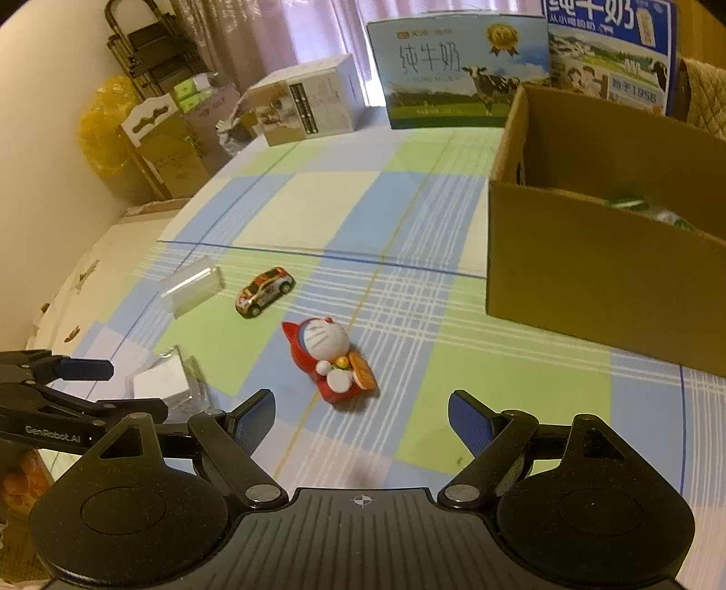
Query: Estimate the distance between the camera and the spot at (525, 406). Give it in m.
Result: 0.214 m.
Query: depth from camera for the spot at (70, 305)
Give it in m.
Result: 1.049 m.
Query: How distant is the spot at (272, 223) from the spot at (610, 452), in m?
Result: 0.433 m.
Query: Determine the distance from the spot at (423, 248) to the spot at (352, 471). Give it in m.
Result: 0.219 m.
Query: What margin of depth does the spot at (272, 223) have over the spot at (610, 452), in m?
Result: 0.362 m.
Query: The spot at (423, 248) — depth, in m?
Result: 0.333 m.
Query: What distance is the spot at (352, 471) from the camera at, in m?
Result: 0.215 m.
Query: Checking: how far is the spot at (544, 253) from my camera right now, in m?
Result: 0.189 m.
